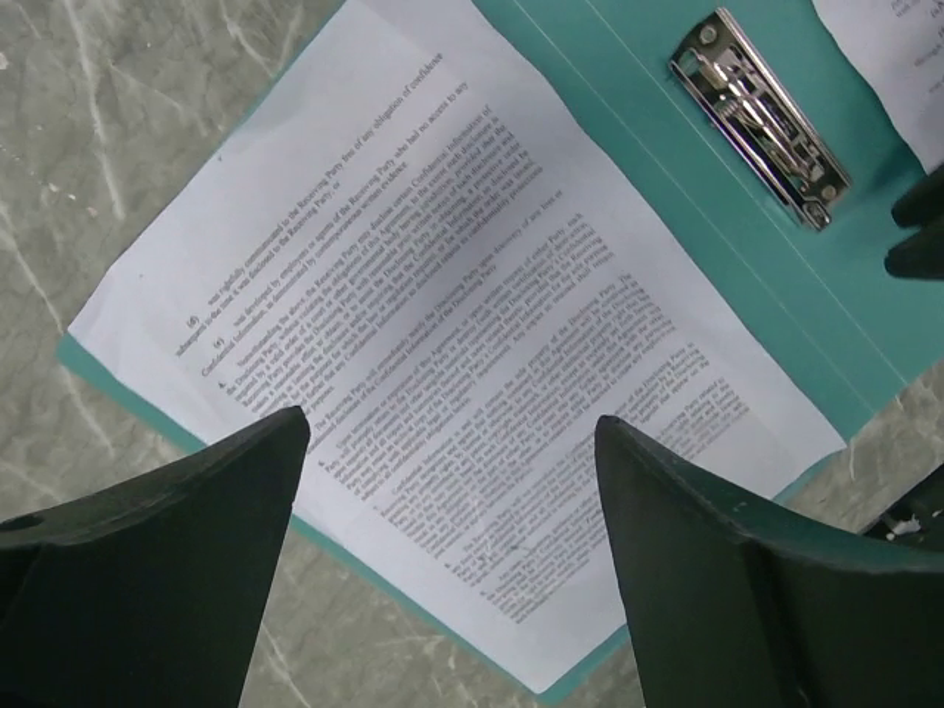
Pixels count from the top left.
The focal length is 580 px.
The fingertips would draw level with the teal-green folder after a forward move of 10.6 centimeters.
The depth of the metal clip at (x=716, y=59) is 23.3 centimeters.
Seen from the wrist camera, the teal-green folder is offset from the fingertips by 18.9 centimeters to the right.
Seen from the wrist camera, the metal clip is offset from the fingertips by 10.4 centimeters to the right.
